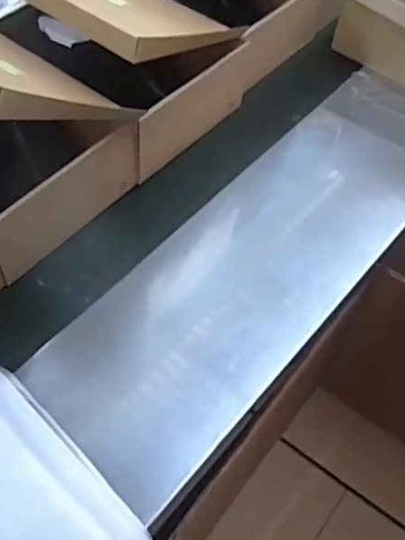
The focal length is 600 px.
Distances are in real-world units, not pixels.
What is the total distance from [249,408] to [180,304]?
0.504 ft

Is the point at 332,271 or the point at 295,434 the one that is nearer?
the point at 332,271

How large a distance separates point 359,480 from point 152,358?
2.828 feet

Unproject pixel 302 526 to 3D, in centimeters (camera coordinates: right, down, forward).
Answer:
(20.9, 54.8, 134.9)

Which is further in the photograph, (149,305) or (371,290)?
(371,290)

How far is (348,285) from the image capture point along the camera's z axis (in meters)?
0.791

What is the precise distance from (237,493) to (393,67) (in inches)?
37.24

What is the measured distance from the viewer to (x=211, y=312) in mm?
765

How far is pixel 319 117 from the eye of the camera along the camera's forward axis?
3.303 ft

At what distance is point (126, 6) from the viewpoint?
2.924 feet

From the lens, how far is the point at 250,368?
731 mm

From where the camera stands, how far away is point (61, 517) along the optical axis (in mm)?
593

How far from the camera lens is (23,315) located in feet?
2.483

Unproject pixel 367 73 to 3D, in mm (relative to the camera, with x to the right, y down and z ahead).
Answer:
(282, -342, 1049)

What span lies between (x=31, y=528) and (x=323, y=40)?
95.2 cm

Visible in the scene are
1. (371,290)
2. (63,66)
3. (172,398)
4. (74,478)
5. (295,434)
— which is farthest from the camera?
(295,434)

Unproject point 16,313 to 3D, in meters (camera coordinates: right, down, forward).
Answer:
(-0.241, 0.055, 0.762)

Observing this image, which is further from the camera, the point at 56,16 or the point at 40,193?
the point at 56,16

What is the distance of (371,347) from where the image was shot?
1.247 meters

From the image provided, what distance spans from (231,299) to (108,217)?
0.229m

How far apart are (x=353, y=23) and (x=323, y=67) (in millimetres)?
113

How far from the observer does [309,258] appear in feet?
2.651

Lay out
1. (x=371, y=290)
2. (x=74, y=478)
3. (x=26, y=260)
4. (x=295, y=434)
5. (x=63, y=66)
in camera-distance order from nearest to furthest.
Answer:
(x=74, y=478) < (x=26, y=260) < (x=63, y=66) < (x=371, y=290) < (x=295, y=434)
